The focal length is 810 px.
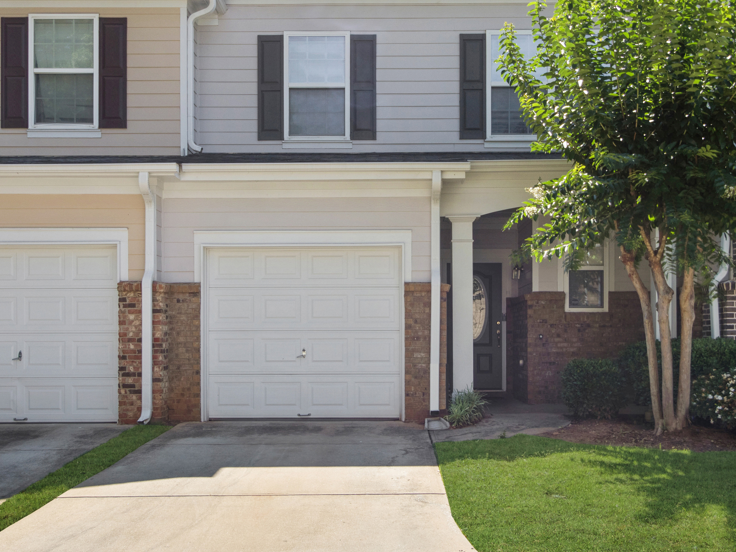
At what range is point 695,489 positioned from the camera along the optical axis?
22.0ft

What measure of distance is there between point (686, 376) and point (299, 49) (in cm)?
680

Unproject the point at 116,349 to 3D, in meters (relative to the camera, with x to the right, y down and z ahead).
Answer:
(-3.20, 0.93, 10.30)

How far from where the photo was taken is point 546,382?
12081 mm

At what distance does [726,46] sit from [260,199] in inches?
224

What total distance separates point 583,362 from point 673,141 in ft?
10.5

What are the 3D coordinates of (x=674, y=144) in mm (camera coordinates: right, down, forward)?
(3025, -1296, 7952)

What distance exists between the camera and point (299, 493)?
7.05 metres

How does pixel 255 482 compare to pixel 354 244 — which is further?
pixel 354 244

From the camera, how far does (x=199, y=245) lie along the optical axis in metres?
10.5

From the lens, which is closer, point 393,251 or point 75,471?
point 75,471

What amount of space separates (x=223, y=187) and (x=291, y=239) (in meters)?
1.10

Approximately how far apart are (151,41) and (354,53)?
2.85 m

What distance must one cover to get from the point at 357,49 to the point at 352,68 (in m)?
0.30

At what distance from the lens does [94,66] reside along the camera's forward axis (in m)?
10.9

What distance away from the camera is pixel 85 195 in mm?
10189

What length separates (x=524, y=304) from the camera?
1236 cm

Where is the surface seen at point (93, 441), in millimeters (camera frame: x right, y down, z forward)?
(-3088, 1858, 9159)

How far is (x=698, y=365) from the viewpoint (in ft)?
31.0

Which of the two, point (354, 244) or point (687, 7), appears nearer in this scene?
point (687, 7)

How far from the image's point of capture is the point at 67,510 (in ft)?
21.7
